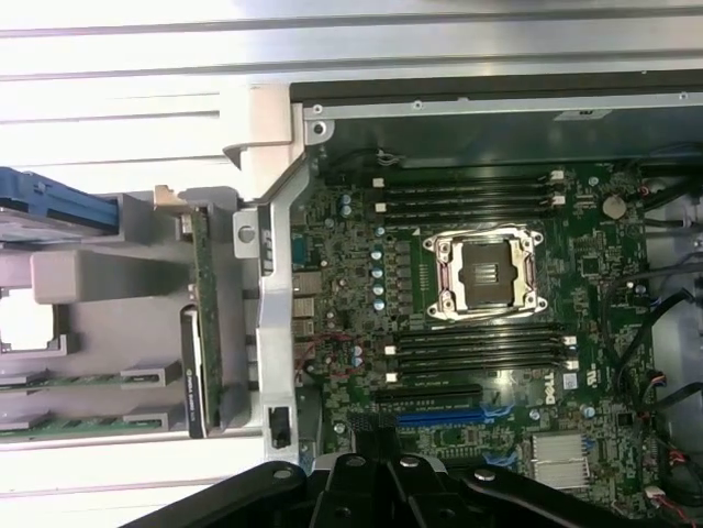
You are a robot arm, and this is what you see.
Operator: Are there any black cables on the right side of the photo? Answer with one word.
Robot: Yes
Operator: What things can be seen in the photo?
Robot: An open computer case with a green circuit board, cables and a metal-framed socket, a grey tray holding computer parts, and a black gripper at the bottom edge.
Operator: What's the depth of the spot at pixel (127, 177) in this frame (cm)?
Robot: 37.9 cm
Operator: Quick one: depth of the ram sticks @ (65, 382) (cm)?
Robot: 35.3 cm
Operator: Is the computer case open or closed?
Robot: Open, with its insides exposed
Operator: Depth to the spot at pixel (393, 90), please. Report lengths in cm.
Robot: 21.5 cm
